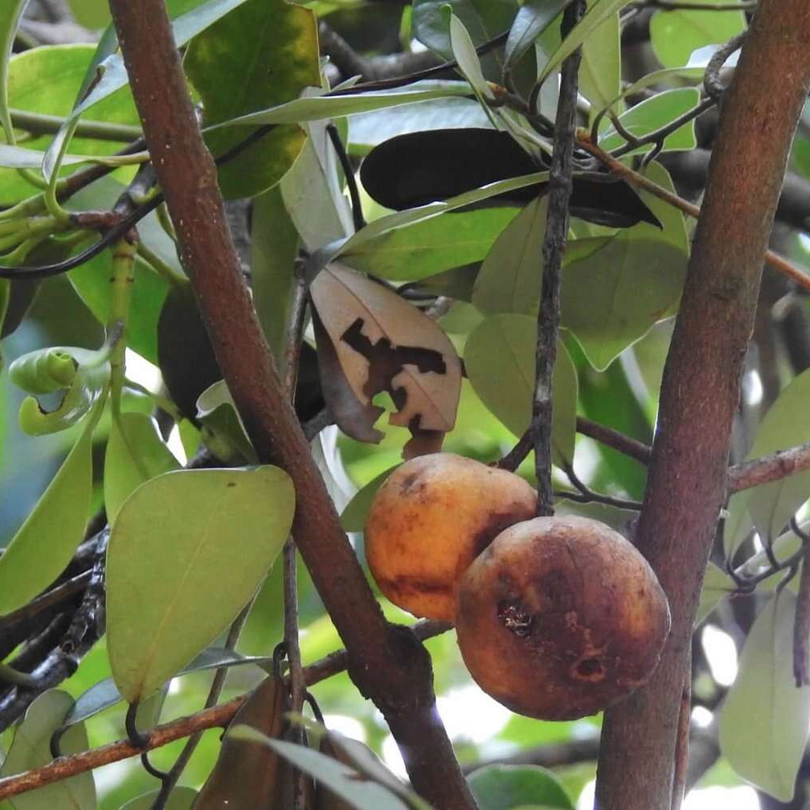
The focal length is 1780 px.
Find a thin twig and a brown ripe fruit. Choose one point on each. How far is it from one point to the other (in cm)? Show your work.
Thin twig: pixel (615, 439), depth ≈ 46.3 cm
Brown ripe fruit: pixel (561, 619), depth ≈ 37.1 cm
Offset in the image plane ≈ 4.5 cm
Depth offset = 46.3 − 37.1 = 9.2 cm
Total distance = √(offset in the image plane² + depth offset²) = √(4.5² + 9.2²) = 10.2 cm
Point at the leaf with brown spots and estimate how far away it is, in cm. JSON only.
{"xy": [383, 359], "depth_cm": 47.2}
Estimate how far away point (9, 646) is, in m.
0.584
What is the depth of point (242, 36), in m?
0.472
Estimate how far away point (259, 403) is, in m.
0.404
